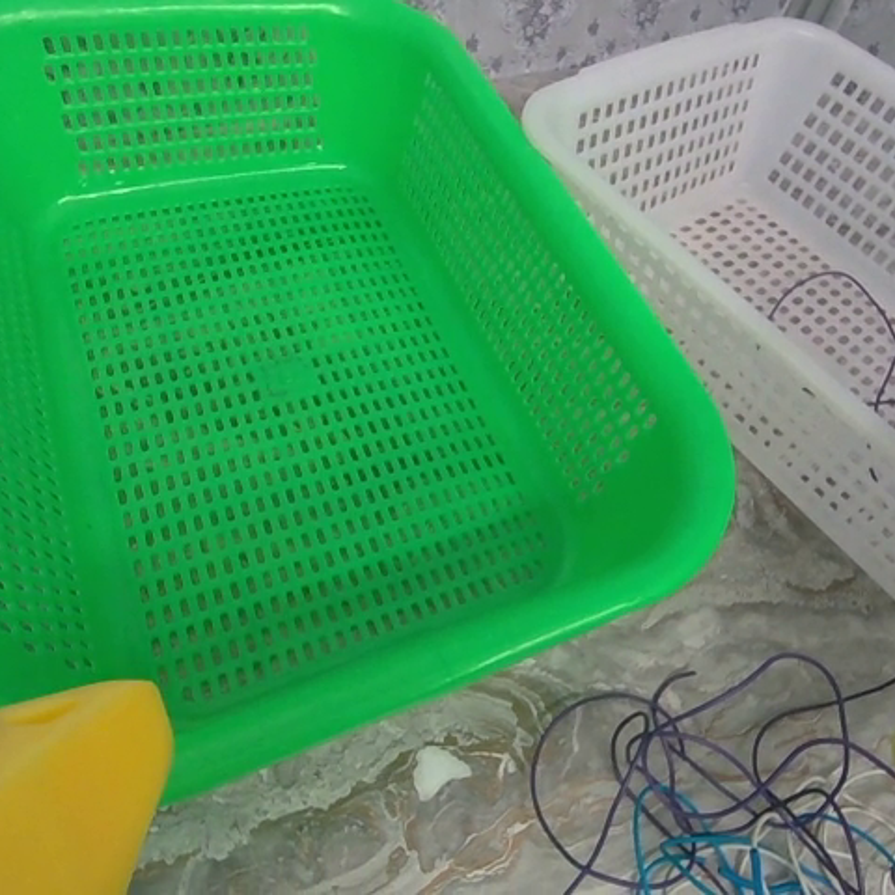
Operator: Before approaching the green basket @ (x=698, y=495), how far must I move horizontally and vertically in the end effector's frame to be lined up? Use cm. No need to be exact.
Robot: The sideways and vertical offset from the gripper's axis to the green basket @ (x=698, y=495) is 6 cm to the right and 5 cm down.
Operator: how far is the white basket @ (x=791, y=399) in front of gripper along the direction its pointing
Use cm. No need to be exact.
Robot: Approx. 22 cm.
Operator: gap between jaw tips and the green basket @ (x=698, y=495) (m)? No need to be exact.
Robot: The gap is 0.18 m.
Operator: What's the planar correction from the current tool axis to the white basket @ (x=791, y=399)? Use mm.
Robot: Shift 109 mm to the right and 41 mm down.
